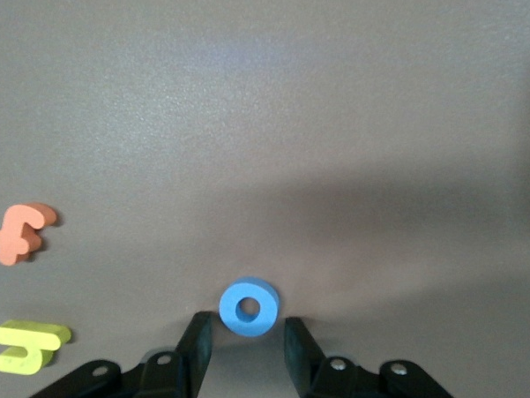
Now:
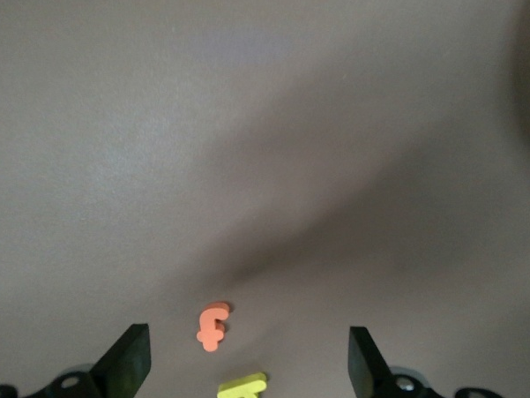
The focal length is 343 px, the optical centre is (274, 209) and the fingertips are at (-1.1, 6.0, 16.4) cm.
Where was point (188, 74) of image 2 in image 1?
out of view
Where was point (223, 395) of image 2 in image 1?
[0, 334]
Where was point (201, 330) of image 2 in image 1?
[2, 229]
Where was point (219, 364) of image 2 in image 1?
[12, 288]
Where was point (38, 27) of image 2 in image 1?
out of view
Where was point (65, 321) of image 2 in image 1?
out of view
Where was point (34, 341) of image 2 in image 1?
out of view
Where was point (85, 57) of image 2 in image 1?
out of view
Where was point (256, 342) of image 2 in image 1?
[74, 283]
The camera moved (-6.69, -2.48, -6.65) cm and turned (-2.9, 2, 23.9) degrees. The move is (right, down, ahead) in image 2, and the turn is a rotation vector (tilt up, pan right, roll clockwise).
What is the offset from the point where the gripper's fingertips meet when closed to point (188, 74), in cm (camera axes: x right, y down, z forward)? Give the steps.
Same point in image 1: out of view, so can't triangulate
Estimated depth ≈ 18.9 cm
Right of the camera = (x - centre x) · depth / focal length = (188 - 274) · 18.9 / 343 = -4.7 cm
Down from the camera = (y - centre y) · depth / focal length = (74 - 209) · 18.9 / 343 = -7.4 cm
From the fingertips = (right, down, depth) - fingertips = (-4.7, -7.4, 18.9) - (-1.1, 6.0, 16.4) = (-3.6, -13.4, 2.5) cm
Between the fingers? no
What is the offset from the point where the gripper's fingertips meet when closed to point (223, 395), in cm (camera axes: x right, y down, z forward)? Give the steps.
Same point in image 1: (0, 334)
Lens distortion: small
Corrected for the turn = (0, 334) rotated by (2.9, -2, -23.9) degrees = (59, 420)
Shift in x = 59 - 223 = -164 px
Pixels from centre = 59 - 274 = -215 px
Depth = (focal length · move right - pixels from centre · move ahead) / shift = (343 · (-6.69) - (-215) · (-6.65)) / (-164) = (-2294.67 - 1429.75) / (-164) = -3724.42 / (-164) = 22.7 cm
Right of the camera ≈ -3.4 cm
Down from the camera ≈ 12.5 cm
From the fingertips = (right, down, depth) - fingertips = (-3.4, 12.5, 22.7) - (-1.1, 6.0, 16.4) = (-2.3, 6.5, 6.3) cm
Between the fingers? no
